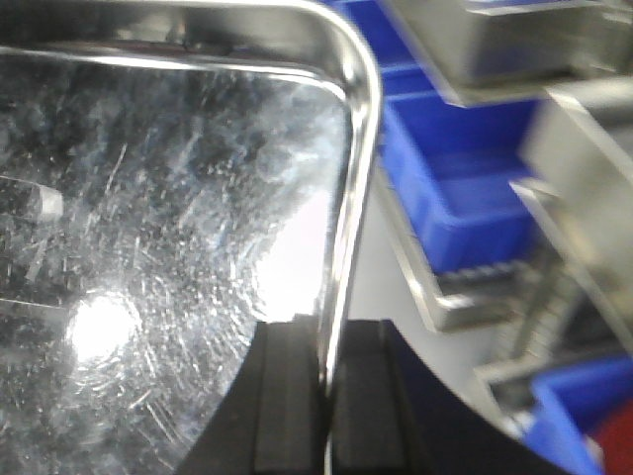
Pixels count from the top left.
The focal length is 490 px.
[INFO] camera distance difference pixel (336, 210) vs pixel (346, 309) (cm): 4.7
[INFO] pixel (238, 416) depth estimate (cm): 8.3
[INFO] pixel (248, 441)–pixel (238, 416) distance (cm): 0.7
[INFO] greater camera distance (pixel (276, 186), pixel (248, 441)): pixel (276, 186)
[INFO] larger camera distance pixel (591, 150) or pixel (355, 354): pixel (591, 150)
[INFO] pixel (276, 186) ↔ pixel (591, 150) distance (cm): 29.1
